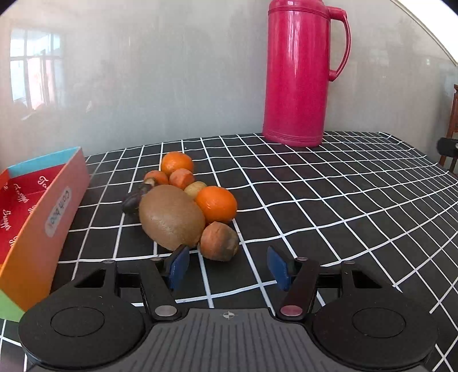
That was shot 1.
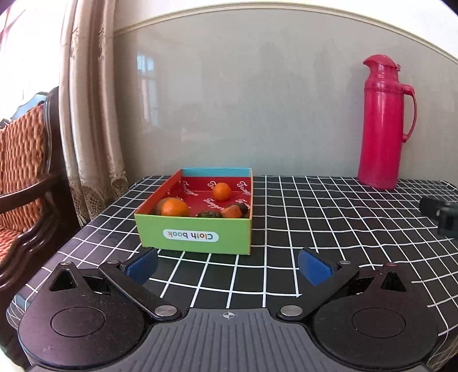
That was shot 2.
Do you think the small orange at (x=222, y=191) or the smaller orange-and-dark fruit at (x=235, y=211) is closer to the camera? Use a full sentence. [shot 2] Looking at the small orange at (x=222, y=191) and the smaller orange-and-dark fruit at (x=235, y=211), the camera sits closer to the smaller orange-and-dark fruit.
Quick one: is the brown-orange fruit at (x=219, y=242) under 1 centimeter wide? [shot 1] No.
